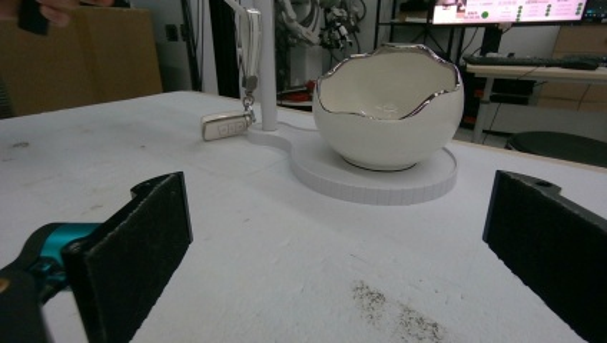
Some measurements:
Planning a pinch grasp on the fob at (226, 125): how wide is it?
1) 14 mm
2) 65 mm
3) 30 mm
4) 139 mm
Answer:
3
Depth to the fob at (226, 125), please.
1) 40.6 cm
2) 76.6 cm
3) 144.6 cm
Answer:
1
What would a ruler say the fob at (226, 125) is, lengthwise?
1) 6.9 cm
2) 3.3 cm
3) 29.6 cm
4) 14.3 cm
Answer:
1
